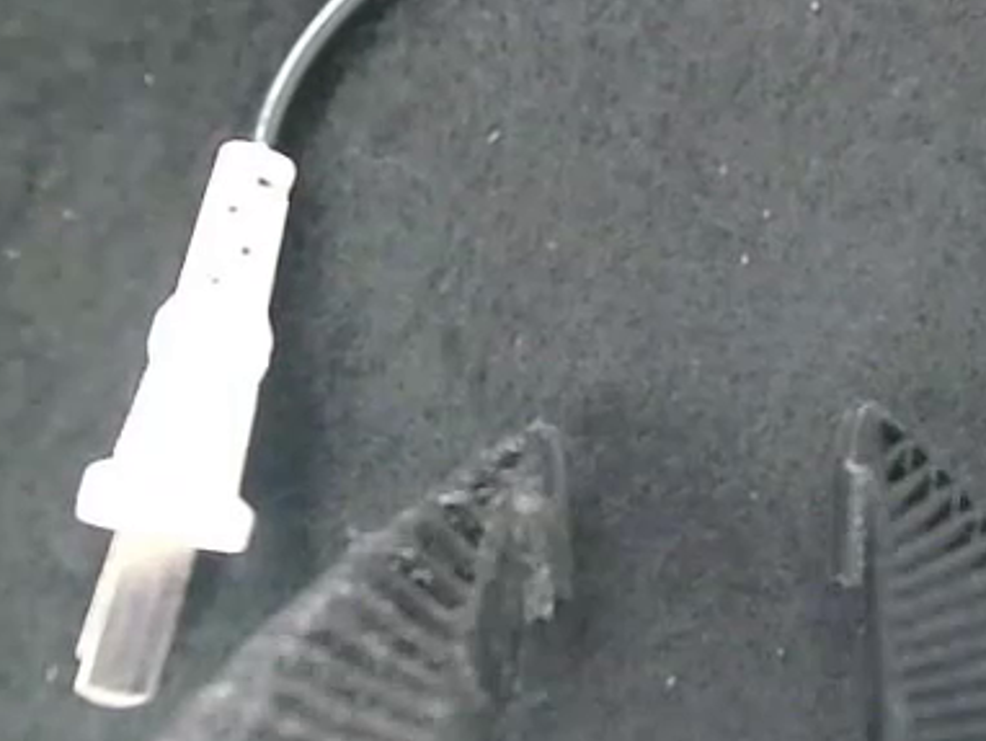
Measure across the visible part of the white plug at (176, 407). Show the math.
Actual span ≈ 4.9 cm
Opposite edges: (141, 702), (200, 209)
Span in the image = √((200 − 141)² + (702 − 209)²) = 497 px
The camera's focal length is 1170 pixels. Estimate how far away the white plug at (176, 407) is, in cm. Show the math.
Depth = focal length × actual span / span in the image = 1170 × 4.9 / 497 = 11.5 cm
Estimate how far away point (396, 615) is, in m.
0.097
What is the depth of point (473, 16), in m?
0.125
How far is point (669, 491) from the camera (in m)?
0.134
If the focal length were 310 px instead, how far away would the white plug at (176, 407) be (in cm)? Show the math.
Depth = focal length × actual span / span in the image = 310 × 4.9 / 497 = 3.1 cm
